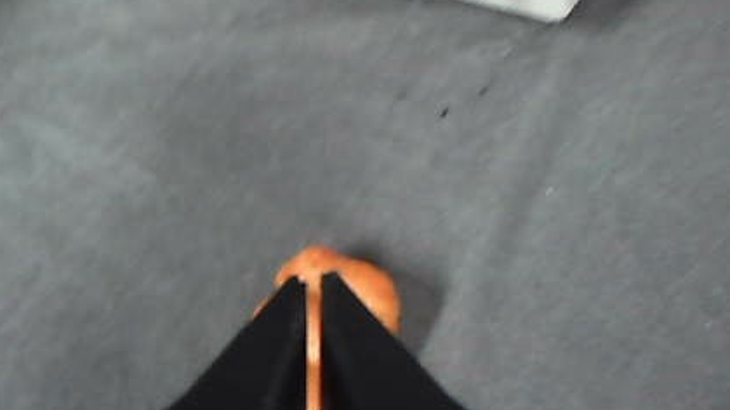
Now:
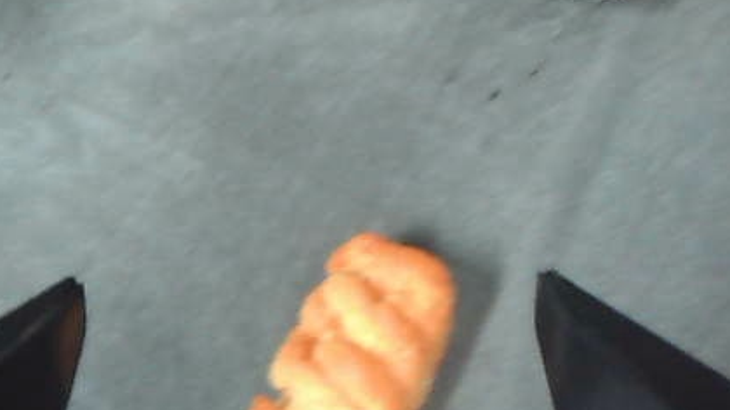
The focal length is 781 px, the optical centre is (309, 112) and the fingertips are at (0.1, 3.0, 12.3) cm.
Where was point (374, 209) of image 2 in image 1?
[324, 223]
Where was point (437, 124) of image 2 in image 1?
[388, 139]
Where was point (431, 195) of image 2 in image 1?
[380, 209]
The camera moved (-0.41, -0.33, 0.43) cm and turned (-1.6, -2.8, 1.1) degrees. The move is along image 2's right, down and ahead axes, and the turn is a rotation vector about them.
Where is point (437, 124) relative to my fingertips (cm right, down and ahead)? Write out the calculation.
In image 1: (388, 139)
Lens distortion: small
Without the rotation = (388, 139) rotated by (1.6, 2.8, -1.1) degrees = (427, 115)
Disparity in x = 427 − 437 = -10 px
Pixels from centre = 427 − 309 = 118 px
Depth = (focal length × move right − pixels from centre × move ahead) / disparity = (781 × (-0.41) − 118 × 0.43) / (-10) = (-320.21 − 50.74) / (-10) = -370.95 / (-10) = 37.1 cm
Right of the camera = (x − centre x) × depth / focal length = (437 − 309) × 37.1 / 781 = 6.1 cm
Down from the camera = (y − centre y) × depth / focal length = (124 − 112) × 37.1 / 781 = 0.6 cm
Offset = (right, down, depth) − fingertips = (6.1, 0.6, 37.1) − (0.1, 3.0, 12.3) = (6.0, -2.4, 24.8) cm
Would closing now pinch that exact spot? no
